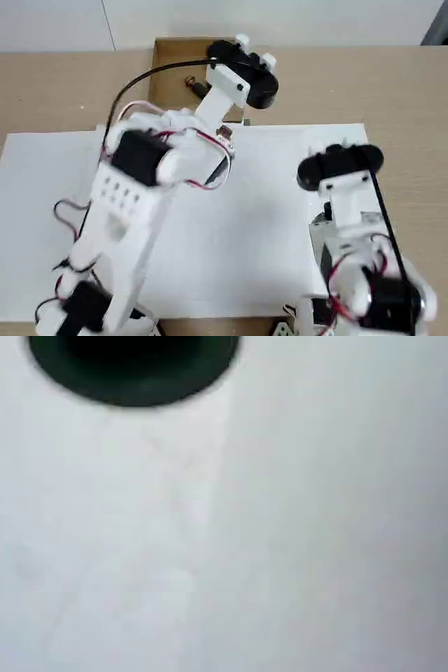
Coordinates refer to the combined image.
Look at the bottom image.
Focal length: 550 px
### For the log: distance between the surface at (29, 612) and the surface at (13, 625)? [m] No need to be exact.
0.01

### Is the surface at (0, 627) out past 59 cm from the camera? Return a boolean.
false

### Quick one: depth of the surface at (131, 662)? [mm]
269

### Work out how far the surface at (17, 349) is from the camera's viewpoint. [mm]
276

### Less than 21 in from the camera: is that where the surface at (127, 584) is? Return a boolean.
true

